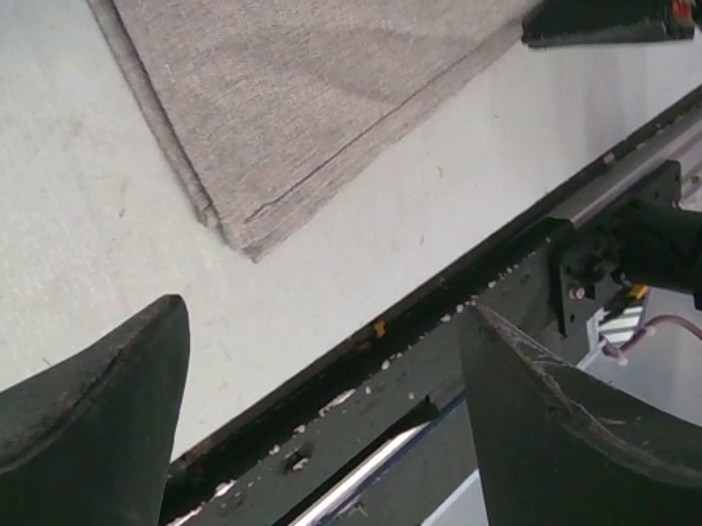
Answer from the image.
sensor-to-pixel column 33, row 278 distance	9.4 inches
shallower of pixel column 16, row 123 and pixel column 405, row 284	Pixel column 16, row 123
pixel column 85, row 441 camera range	3.4 inches
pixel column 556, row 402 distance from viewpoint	3.6 inches
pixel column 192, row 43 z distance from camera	10.3 inches
